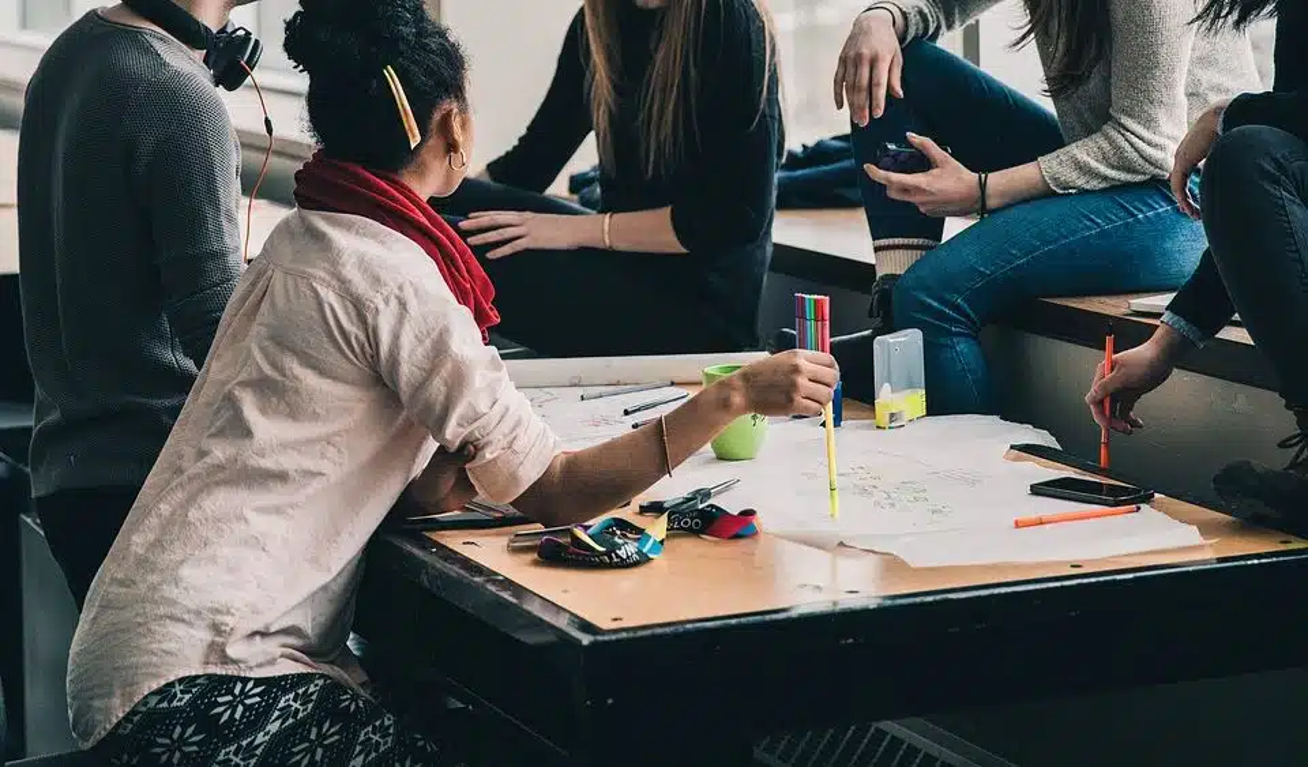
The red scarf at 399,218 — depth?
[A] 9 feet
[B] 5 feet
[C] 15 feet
A

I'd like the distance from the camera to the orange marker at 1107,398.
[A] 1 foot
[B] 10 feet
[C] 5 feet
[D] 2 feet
B

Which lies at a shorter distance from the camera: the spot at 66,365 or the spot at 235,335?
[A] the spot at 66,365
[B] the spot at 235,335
B

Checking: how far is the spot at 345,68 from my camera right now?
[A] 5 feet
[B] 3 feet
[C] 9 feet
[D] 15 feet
C

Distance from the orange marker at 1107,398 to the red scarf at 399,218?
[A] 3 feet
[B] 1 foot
A

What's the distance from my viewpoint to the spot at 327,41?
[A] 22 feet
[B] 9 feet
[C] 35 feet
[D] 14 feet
B

